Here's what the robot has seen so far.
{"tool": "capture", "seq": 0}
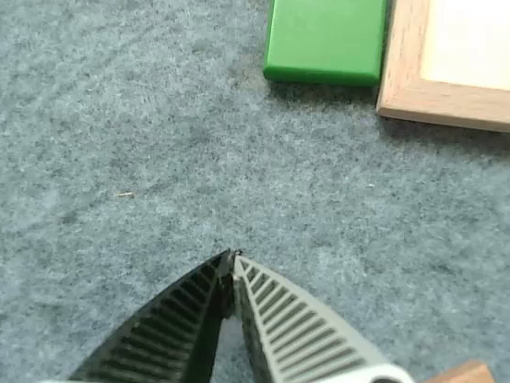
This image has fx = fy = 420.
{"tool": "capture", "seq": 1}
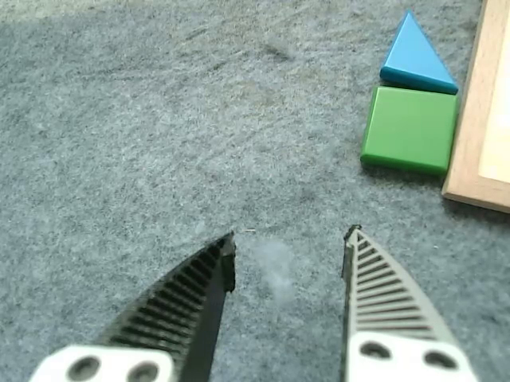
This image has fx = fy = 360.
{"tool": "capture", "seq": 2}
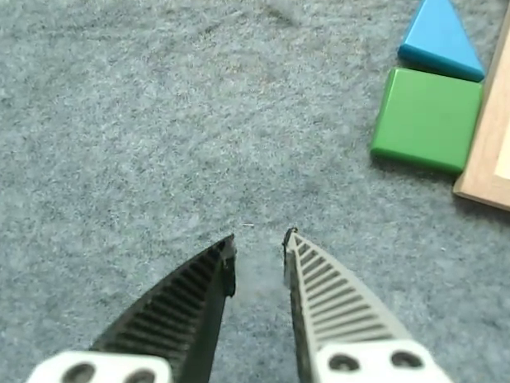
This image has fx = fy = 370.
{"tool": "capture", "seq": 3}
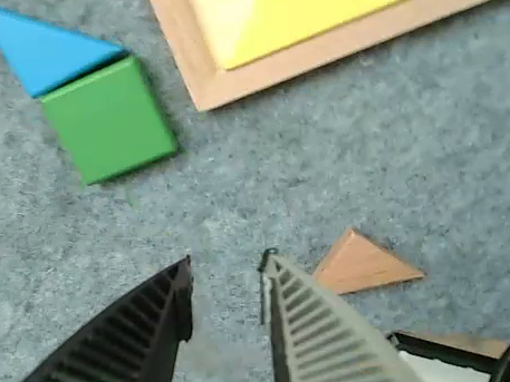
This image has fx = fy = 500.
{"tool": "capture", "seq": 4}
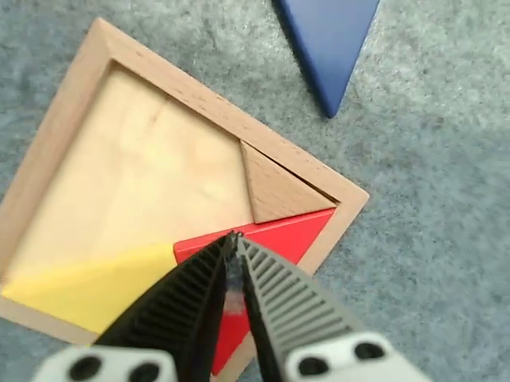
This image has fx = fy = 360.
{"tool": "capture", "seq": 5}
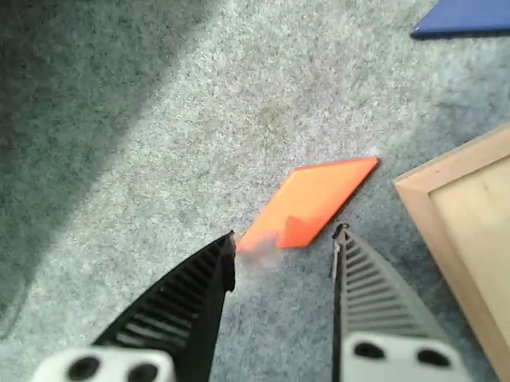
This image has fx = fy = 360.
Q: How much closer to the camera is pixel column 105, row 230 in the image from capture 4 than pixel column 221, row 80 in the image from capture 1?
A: 4.8 centimeters
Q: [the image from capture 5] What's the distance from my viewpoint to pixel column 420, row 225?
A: roughly 14.6 centimeters
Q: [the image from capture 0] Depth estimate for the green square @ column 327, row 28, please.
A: roughly 12.6 centimeters
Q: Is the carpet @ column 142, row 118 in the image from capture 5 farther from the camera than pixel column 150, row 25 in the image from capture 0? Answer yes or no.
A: yes
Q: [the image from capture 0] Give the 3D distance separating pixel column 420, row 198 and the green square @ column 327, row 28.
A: roughly 5.8 centimeters
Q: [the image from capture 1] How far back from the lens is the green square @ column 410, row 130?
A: roughly 15.4 centimeters
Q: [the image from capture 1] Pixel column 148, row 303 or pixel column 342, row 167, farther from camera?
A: pixel column 342, row 167
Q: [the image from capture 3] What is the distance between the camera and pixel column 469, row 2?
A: roughly 15.8 centimeters
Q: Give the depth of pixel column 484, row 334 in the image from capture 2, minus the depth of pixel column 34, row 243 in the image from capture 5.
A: -5.7 centimeters
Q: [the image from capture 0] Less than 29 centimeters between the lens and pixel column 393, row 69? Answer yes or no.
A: yes
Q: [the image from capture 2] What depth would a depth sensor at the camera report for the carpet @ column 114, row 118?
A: roughly 17.5 centimeters
